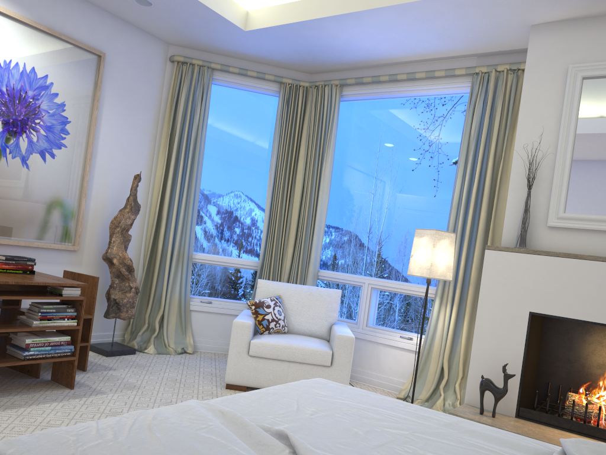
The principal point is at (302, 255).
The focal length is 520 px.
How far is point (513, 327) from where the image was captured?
3.03m

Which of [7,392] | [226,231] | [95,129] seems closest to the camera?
[7,392]

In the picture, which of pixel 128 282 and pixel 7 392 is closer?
pixel 7 392

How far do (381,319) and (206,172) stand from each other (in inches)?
75.9

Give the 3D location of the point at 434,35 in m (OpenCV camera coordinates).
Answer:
(0.88, -1.47, 3.51)

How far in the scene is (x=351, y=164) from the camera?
4.38 meters

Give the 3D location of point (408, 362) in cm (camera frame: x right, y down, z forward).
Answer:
(78, 79, 388)

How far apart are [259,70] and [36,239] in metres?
2.26

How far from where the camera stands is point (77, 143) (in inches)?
148

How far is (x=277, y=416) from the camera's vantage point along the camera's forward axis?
1311mm

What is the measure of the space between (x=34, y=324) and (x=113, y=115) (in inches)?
74.2

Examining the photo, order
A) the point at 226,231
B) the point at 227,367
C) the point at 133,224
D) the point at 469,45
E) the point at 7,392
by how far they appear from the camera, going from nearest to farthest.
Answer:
the point at 7,392 → the point at 227,367 → the point at 469,45 → the point at 133,224 → the point at 226,231

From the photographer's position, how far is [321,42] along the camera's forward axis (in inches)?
153

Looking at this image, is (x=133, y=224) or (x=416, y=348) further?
(x=133, y=224)

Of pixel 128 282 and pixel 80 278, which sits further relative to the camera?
pixel 128 282

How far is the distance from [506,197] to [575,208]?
0.58 meters

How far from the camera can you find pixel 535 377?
3.33 meters

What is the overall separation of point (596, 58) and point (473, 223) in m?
1.21

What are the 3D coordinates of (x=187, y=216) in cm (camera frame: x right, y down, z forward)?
(-95, -32, 433)

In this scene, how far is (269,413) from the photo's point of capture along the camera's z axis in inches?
52.5

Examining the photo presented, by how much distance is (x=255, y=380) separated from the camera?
337cm

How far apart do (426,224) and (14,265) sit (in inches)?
109

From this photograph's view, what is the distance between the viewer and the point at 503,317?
10.0 ft
